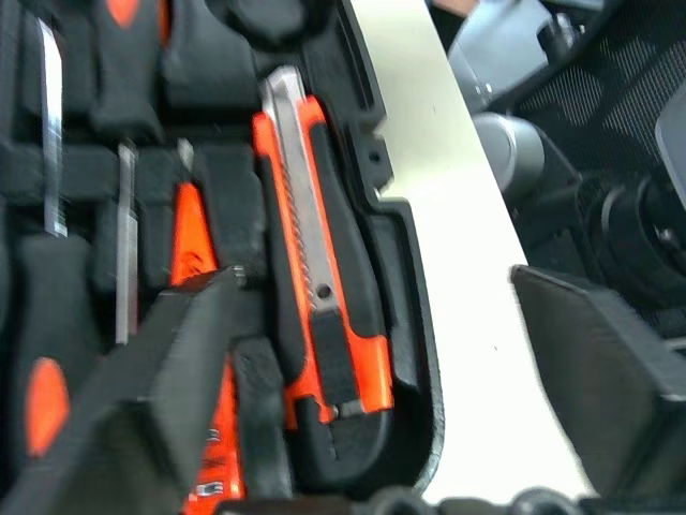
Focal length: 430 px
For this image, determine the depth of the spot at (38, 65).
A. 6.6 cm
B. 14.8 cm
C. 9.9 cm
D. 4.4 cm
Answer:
B. 14.8 cm
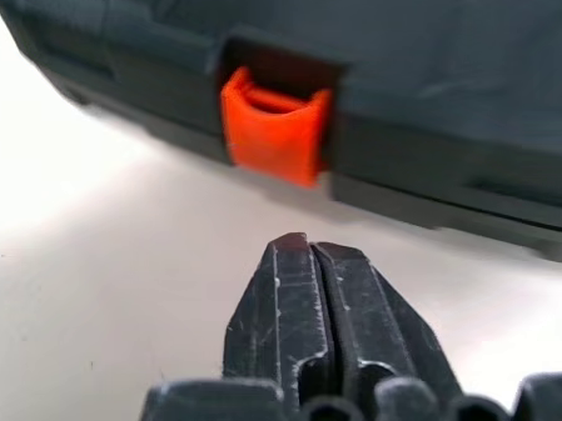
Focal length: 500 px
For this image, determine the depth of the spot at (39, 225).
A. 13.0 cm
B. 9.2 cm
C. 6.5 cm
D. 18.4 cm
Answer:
D. 18.4 cm
